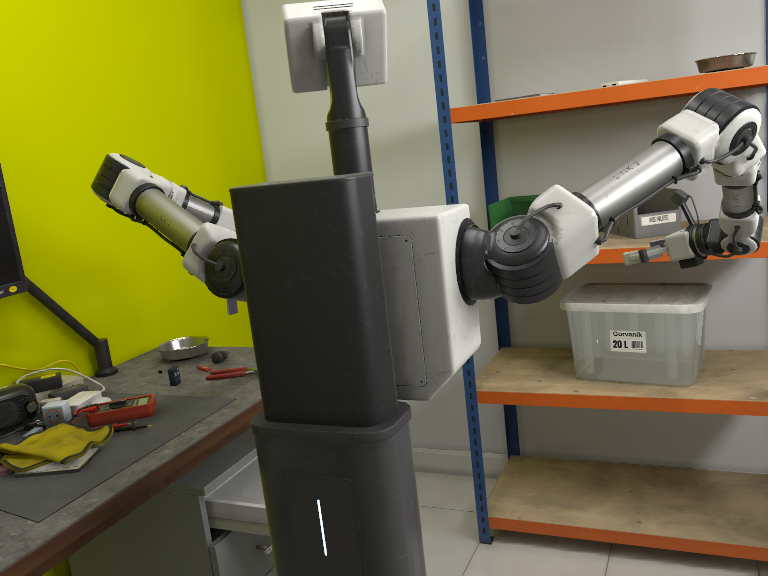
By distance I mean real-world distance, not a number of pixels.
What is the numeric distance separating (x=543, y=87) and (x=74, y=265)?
1.549m

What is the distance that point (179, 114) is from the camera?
2.374 meters

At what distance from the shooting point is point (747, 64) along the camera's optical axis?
1828 mm

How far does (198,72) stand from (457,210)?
174.8cm

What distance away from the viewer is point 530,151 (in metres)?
2.401

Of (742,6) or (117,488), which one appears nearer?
(117,488)

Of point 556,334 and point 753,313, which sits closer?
point 753,313

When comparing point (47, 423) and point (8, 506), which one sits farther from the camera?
point (47, 423)

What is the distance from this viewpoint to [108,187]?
137.4 cm

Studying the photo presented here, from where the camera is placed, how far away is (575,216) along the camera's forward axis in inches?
38.79

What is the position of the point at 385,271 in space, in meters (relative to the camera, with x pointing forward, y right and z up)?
(1.000, 0.002, 0.023)

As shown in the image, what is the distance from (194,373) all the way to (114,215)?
22.11 inches

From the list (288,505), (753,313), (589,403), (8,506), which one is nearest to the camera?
(288,505)

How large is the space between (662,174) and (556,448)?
68.99 inches

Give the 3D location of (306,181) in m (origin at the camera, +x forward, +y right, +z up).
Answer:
(0.888, -0.097, 0.133)

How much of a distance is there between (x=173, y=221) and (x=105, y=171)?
0.694 feet

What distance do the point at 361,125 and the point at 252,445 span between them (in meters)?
1.000

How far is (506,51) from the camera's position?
235.9 cm

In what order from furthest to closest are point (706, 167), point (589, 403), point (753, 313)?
point (753, 313) → point (589, 403) → point (706, 167)

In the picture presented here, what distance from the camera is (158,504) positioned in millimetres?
1636

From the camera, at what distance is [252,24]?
106.67 inches

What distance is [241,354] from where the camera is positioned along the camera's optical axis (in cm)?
204.8

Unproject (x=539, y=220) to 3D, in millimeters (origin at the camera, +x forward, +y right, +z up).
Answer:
(1004, 220, 95)
